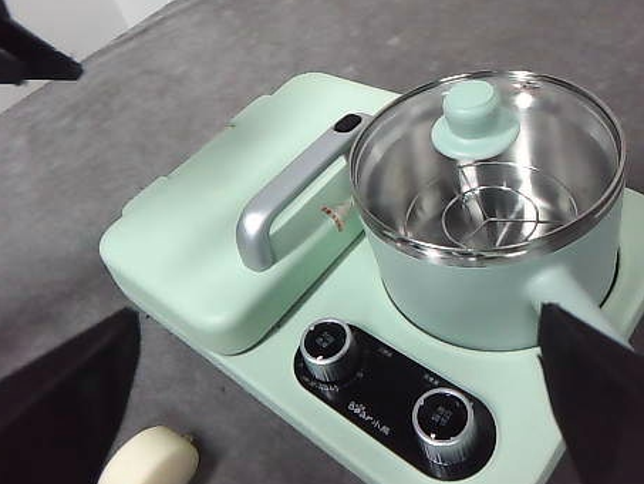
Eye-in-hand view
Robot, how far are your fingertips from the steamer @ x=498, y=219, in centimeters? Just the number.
27.7
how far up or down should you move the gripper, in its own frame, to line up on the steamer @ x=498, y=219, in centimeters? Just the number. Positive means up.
-9.3
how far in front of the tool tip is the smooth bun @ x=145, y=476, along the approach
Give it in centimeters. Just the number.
19.4
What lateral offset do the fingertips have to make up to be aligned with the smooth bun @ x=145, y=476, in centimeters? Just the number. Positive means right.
-11.7
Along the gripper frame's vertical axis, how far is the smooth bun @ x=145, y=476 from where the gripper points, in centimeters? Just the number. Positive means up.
-24.1
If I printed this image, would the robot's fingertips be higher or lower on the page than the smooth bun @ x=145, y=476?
higher
